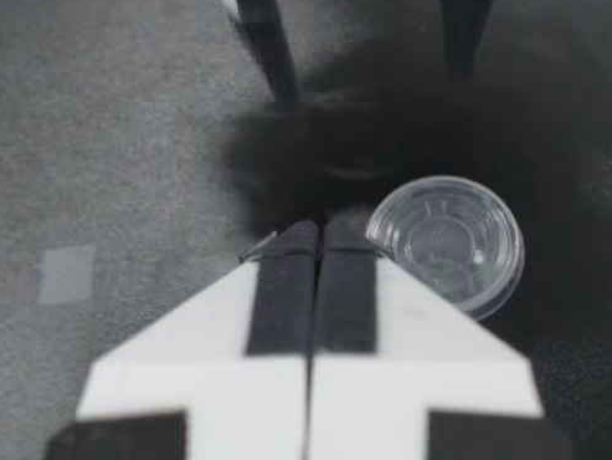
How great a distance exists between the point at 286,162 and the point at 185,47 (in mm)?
71

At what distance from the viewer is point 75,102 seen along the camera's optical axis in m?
0.313

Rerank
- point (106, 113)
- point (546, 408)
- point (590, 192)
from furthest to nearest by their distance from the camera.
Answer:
point (106, 113), point (590, 192), point (546, 408)

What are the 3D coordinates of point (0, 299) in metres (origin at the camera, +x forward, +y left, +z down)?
(0.276, 0.106, 0.024)

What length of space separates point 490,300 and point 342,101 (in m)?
0.107

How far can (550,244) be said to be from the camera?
0.257 meters

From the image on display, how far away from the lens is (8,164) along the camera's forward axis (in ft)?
0.995

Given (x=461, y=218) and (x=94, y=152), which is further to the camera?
(x=94, y=152)

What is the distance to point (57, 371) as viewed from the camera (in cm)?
26.0

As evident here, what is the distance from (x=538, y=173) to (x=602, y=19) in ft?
0.240

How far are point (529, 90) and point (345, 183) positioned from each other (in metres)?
0.076

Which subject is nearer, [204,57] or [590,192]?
[590,192]

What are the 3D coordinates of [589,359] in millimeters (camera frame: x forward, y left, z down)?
(238, -86, 39)

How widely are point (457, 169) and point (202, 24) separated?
0.404 feet

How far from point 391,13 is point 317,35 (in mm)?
31

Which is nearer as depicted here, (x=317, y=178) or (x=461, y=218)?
(x=461, y=218)

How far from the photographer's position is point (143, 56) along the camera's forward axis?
1.049 feet

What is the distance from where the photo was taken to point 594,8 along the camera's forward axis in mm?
301

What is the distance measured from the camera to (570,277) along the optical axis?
25.1cm

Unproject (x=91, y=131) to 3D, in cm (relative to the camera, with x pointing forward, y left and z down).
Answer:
(30.5, 8.2, -3.8)

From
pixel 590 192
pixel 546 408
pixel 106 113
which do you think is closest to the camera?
pixel 546 408

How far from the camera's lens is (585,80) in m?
0.286

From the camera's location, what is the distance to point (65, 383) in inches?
10.12
